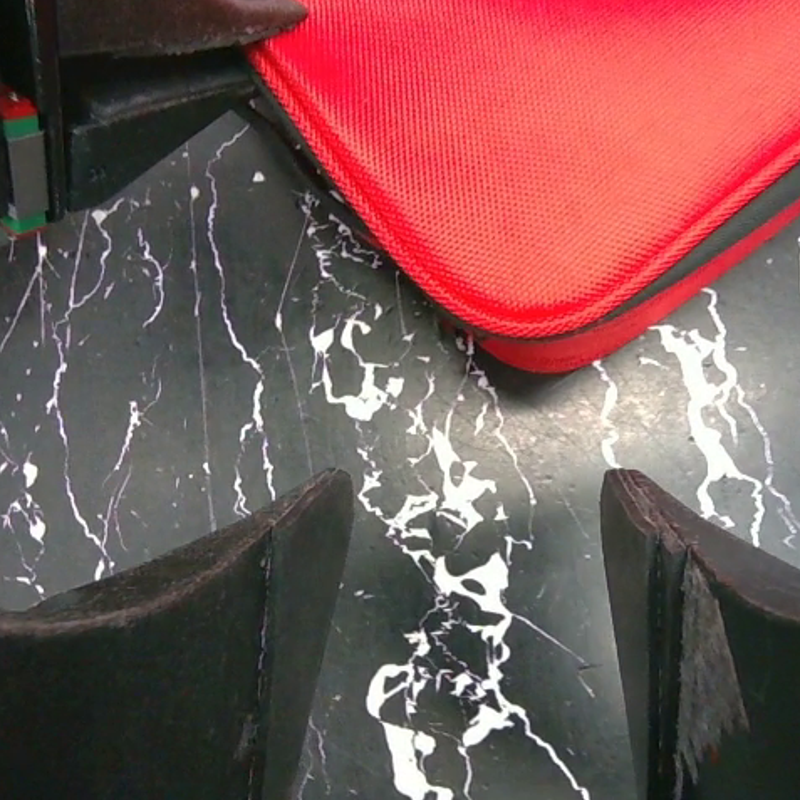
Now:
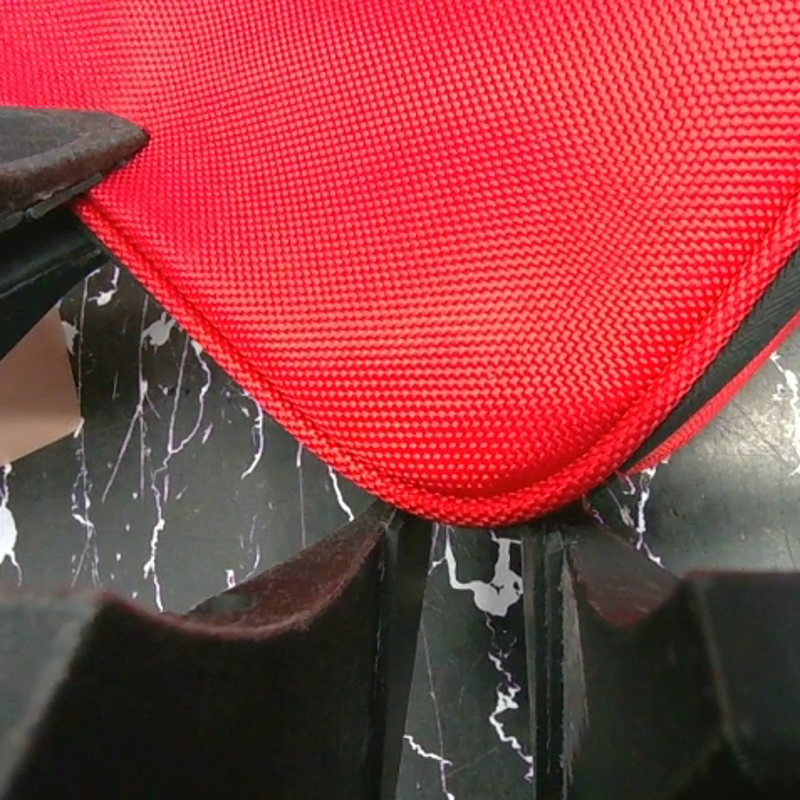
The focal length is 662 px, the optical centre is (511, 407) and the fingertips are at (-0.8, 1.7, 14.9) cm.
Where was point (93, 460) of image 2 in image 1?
out of view
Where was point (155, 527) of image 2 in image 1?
[57, 370]
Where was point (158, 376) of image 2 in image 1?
[59, 242]
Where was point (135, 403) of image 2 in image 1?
[33, 265]
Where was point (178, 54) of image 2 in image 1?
out of view
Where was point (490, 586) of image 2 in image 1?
[358, 398]
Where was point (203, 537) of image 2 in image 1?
[106, 376]
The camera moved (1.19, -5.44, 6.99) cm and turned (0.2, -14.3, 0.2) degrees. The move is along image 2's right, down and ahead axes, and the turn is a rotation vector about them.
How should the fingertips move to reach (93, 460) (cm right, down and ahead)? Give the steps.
Match in image 1: out of view, so can't triangulate
Estimated depth ~ 23.5 cm
Right of the camera ~ -15.0 cm
Down from the camera ~ 1.9 cm
From the fingertips = (right, down, depth) - fingertips = (-15.0, 1.9, 23.5) - (-0.8, 1.7, 14.9) = (-14.2, 0.2, 8.6) cm
Is that point where the fingertips would close? no
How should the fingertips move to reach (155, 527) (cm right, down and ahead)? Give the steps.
Match in image 1: (57, 370)
Lens distortion: small
Corrected for the turn = (57, 370) rotated by (-0.2, 14.3, -0.2) degrees = (268, 378)
Parallax in y = 378 - 527 = -149 px
Pixels from centre = 378 - 407 = -29 px
Depth = (focal length * move down - pixels from centre * move ahead) / parallax = (662 * (-5.44) - (-29) * 6.99) / (-149) = (-3601.28 - (-202.71)) / (-149) = -3398.57 / (-149) = 22.8 cm
Right of the camera ~ -12.4 cm
Down from the camera ~ 4.2 cm
From the fingertips = (right, down, depth) - fingertips = (-12.4, 4.2, 22.8) - (-0.8, 1.7, 14.9) = (-11.6, 2.5, 7.9) cm
Is that point where the fingertips would close? no
